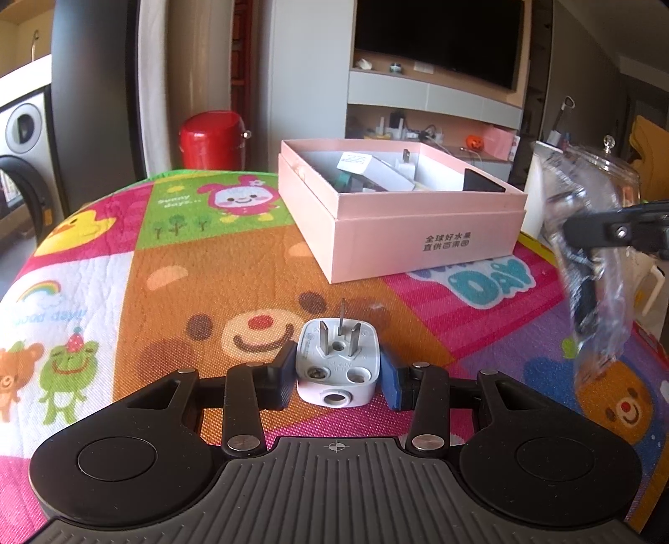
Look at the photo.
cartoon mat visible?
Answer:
yes
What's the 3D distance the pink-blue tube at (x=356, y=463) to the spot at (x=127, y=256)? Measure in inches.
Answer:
I can't find the pink-blue tube in this picture.
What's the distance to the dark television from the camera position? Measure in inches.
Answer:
I'd estimate 61.8 inches.
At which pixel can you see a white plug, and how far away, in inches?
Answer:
(x=338, y=364), 5.0 inches
